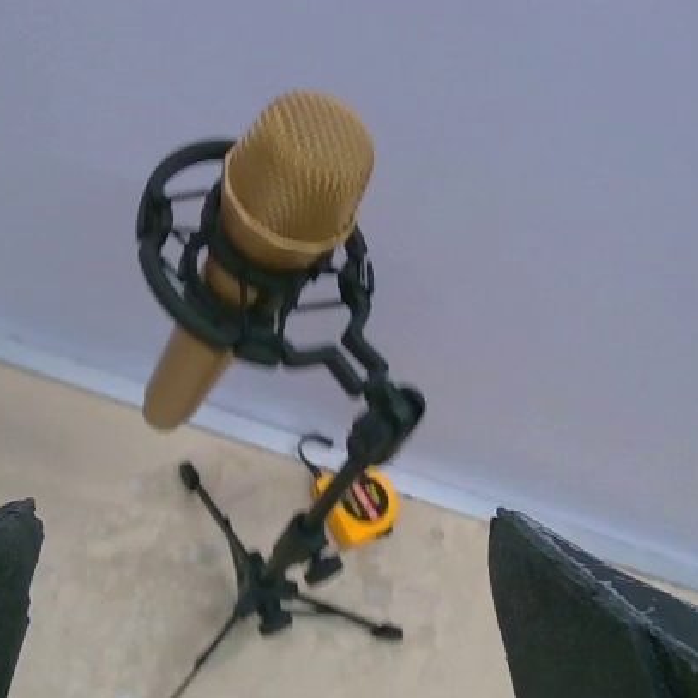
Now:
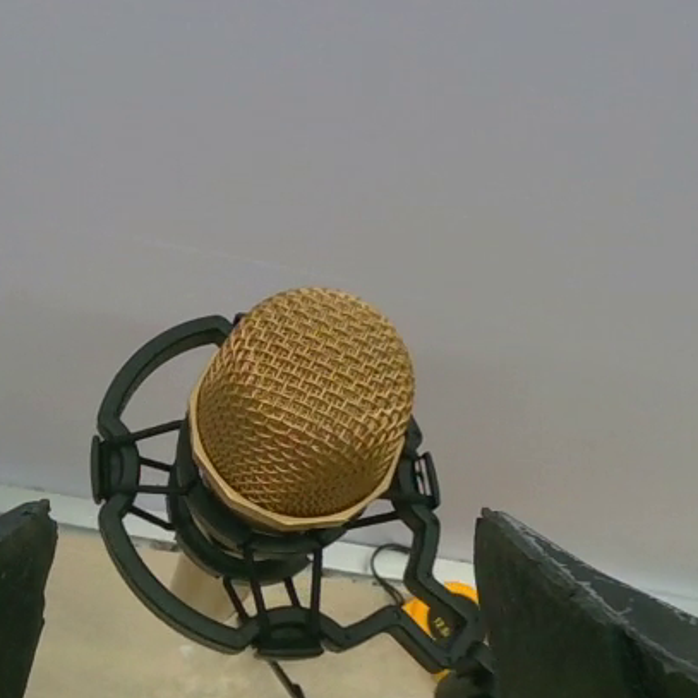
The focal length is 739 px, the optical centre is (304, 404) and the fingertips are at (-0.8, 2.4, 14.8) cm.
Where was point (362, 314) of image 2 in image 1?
[348, 114]
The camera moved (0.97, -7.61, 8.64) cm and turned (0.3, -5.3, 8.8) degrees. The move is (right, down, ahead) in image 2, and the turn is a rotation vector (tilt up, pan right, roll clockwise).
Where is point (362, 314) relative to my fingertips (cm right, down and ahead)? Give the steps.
Same point in image 1: (348, 114)
Lens distortion: small
Corrected for the turn = (348, 114) rotated by (-0.3, 5.3, -8.8) degrees = (372, 108)
Parallax in y = 108 - 314 = -206 px
Pixels from centre = 108 - 404 = -296 px
Depth = (focal length * move down - pixels from centre * move ahead) / parallax = (739 * (-7.61) - (-296) * 8.64) / (-206) = (-5623.79 - (-2557.44)) / (-206) = -3066.35 / (-206) = 14.9 cm
Right of the camera = (x - centre x) * depth / focal length = (362 - 304) * 14.9 / 739 = 1.2 cm
Down from the camera = (y - centre y) * depth / focal length = (314 - 404) * 14.9 / 739 = -1.8 cm
From the fingertips = (right, down, depth) - fingertips = (1.2, -1.8, 14.9) - (-0.8, 2.4, 14.8) = (2.0, -4.2, 0.1) cm
If I closed now, would that point be between the fingertips? no
